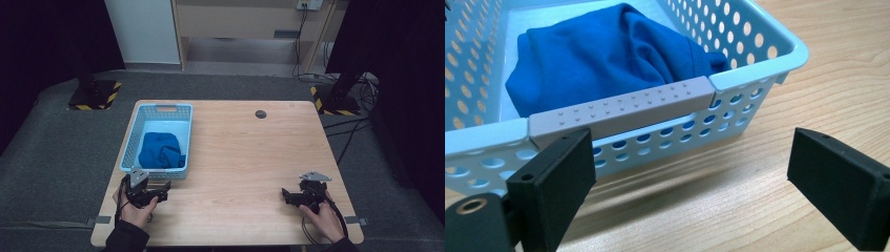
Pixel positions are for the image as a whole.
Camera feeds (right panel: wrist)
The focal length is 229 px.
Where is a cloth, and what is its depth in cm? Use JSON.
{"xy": [604, 58], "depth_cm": 13.5}
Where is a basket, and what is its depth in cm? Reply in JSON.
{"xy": [753, 68], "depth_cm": 11.4}
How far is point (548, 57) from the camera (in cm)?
14.1
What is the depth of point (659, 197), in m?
0.157
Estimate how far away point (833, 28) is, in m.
0.305
